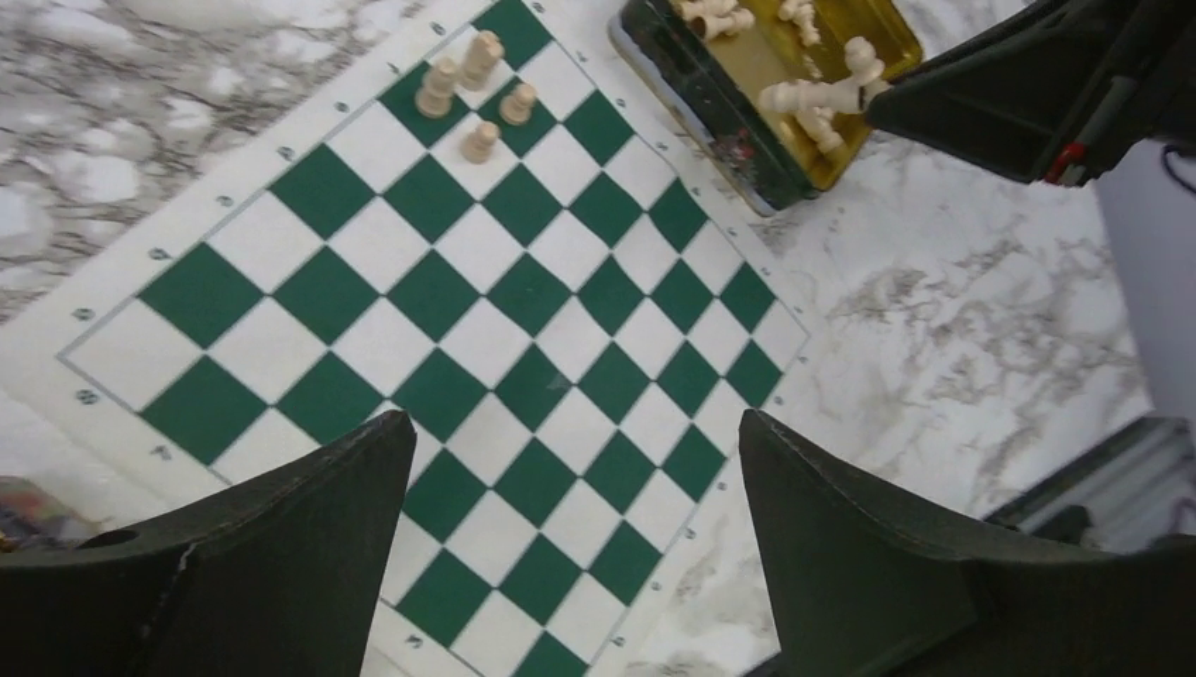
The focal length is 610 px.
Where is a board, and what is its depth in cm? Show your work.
Pixel: (533, 296)
Edge pixels: (246, 148), (655, 616)
Span in pixels = √((655 - 246)² + (616 - 148)²) = 622 px
Real span ≈ 33.4 cm
Depth = focal length · real span / span in pixels = 610 · 33.4 / 622 = 32.8 cm
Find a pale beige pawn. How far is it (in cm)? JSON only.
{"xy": [516, 105], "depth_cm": 33.5}
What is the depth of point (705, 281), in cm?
39.9
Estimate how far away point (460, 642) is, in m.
0.312
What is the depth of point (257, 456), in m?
0.280
